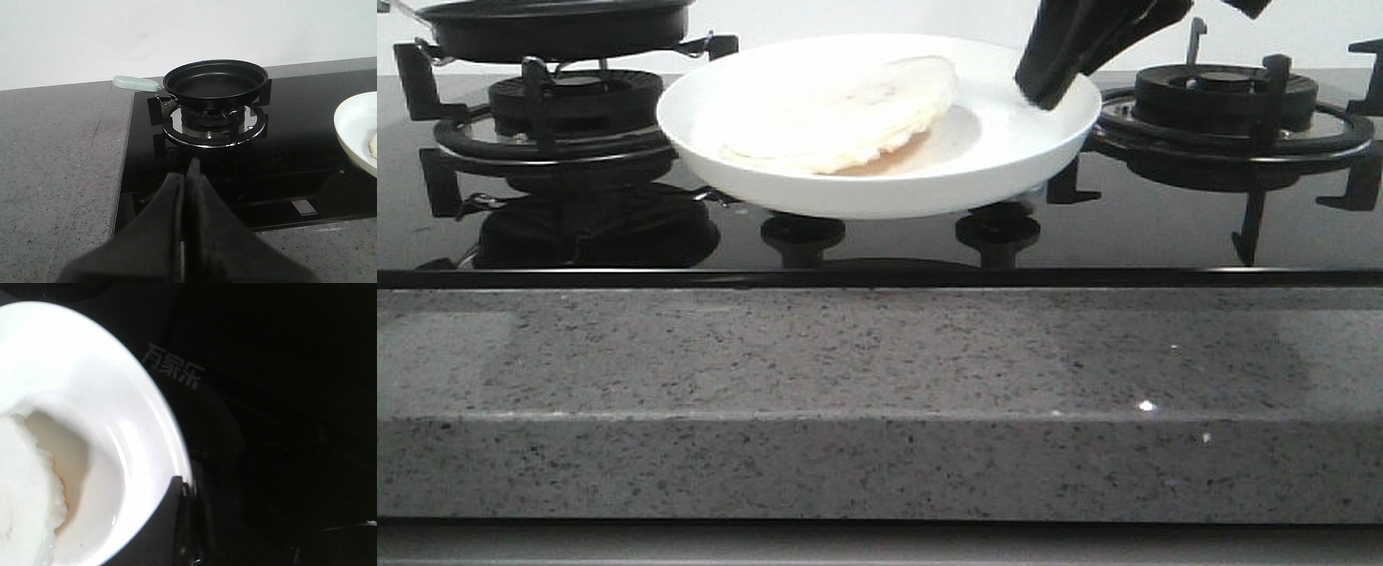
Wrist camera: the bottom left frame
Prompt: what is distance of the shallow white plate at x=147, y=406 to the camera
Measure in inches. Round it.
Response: 5 inches

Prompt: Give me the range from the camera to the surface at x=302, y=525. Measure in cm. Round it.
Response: 18 centimetres

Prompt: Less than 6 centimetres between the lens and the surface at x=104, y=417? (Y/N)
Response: N

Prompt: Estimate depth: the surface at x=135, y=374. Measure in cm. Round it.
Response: 13 centimetres

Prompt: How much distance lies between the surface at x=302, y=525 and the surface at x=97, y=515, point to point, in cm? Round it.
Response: 12 centimetres

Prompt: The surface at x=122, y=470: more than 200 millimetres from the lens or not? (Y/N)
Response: N

